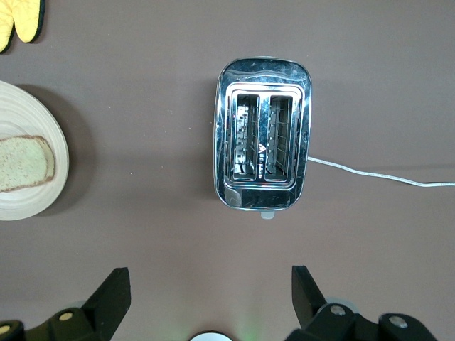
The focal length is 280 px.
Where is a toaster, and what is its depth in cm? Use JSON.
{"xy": [263, 135], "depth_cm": 44.4}
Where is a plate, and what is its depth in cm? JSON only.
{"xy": [28, 121], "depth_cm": 58.7}
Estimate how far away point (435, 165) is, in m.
0.629
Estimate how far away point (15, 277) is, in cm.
67.7
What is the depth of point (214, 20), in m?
0.571
